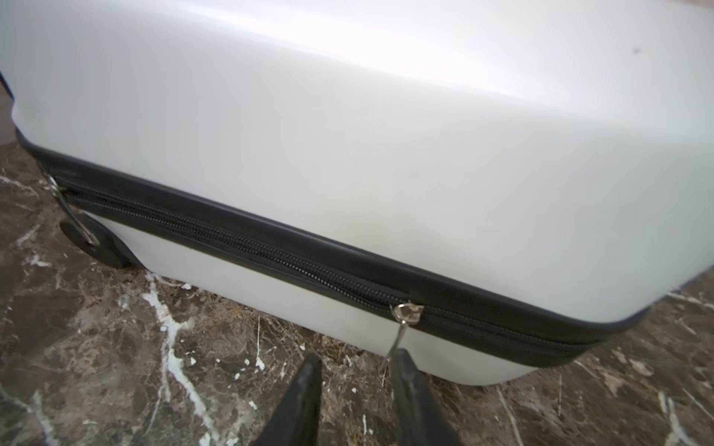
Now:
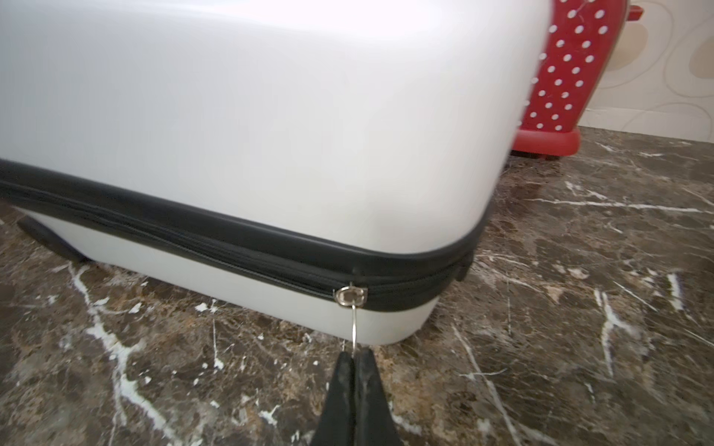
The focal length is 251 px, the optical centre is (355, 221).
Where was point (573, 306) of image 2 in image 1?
[633, 404]
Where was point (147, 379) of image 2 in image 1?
[193, 361]
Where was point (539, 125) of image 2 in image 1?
hidden
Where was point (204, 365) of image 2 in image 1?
[246, 361]
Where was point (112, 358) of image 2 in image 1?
[162, 329]
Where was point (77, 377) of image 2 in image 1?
[130, 339]
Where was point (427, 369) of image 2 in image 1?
[467, 430]
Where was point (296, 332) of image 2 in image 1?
[337, 351]
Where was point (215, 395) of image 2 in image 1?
[254, 395]
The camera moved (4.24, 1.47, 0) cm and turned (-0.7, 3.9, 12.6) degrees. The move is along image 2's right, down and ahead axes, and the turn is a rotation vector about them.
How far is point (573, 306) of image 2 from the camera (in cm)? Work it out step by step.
In image 1: (633, 404)
Lens distortion: small, but non-square pixels can throw off triangulation
Estimated depth: about 21.1 cm
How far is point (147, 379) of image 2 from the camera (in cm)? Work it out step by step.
In image 1: (193, 361)
Lens distortion: small, but non-square pixels can throw off triangulation
Estimated depth: about 19.1 cm
